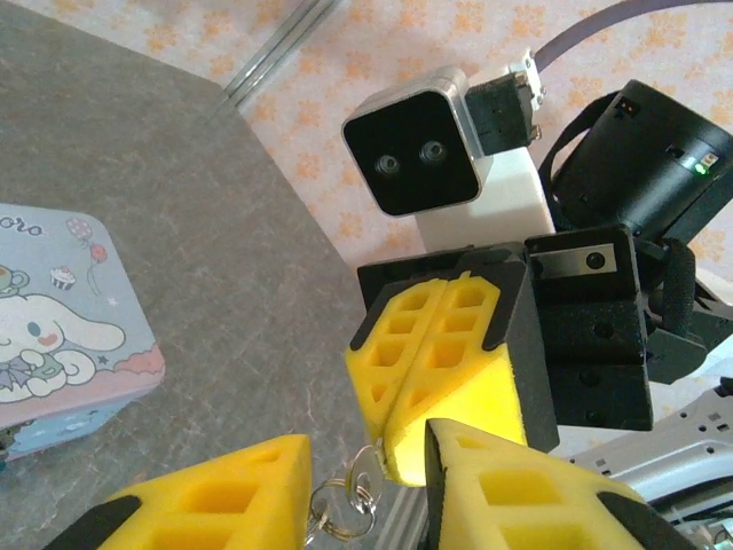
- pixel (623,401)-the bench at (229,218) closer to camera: pixel (623,401)
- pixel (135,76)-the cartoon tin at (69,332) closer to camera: cartoon tin at (69,332)
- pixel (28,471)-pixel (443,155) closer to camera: pixel (443,155)
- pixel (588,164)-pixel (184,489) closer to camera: pixel (184,489)
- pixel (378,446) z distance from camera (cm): 11
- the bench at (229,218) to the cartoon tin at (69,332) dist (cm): 36
